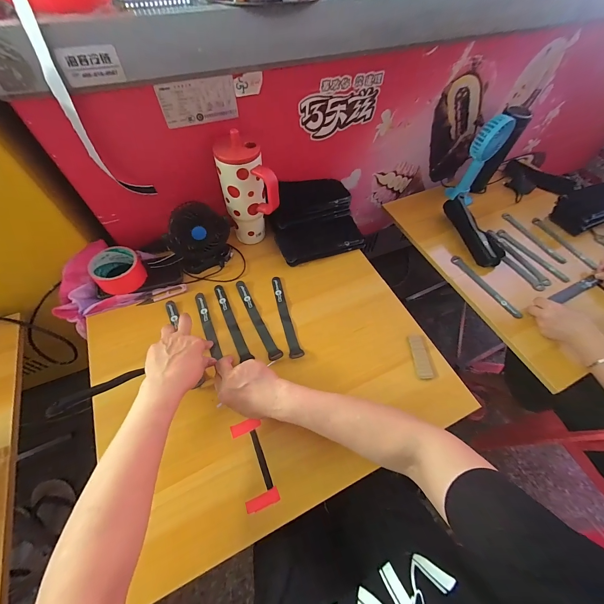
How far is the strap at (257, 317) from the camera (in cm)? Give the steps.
Edge pixels: (238, 281), (277, 359)
Physical size ≈ 17.4 cm
Apparent size = √((277 − 238)² + (359 − 281)²) = 87 px
Focal length ≈ 280 px
Depth = focal length × physical size / apparent size = 280 × 17.4 / 87 = 56.0 cm
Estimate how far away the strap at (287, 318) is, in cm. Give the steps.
Edge pixels: (272, 279), (298, 358)
Physical size ≈ 16.8 cm
Apparent size = √((298 − 272)² + (358 − 279)²) = 83 px
Depth = focal length × physical size / apparent size = 280 × 16.8 / 83 = 56.7 cm
